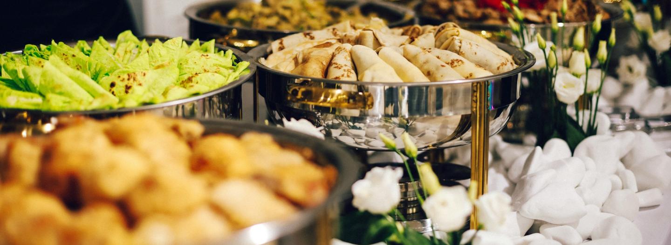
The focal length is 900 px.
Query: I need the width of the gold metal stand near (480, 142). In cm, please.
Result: 2.3 cm.
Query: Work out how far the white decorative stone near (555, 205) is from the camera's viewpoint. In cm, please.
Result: 126.4 cm.
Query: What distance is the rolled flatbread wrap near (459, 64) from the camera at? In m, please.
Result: 1.316 m.
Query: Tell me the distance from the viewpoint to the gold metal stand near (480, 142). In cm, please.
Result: 127.1 cm.
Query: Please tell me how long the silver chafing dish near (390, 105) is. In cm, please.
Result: 34.4 cm.
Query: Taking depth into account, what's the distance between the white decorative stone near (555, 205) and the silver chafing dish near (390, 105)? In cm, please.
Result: 27.7 cm.
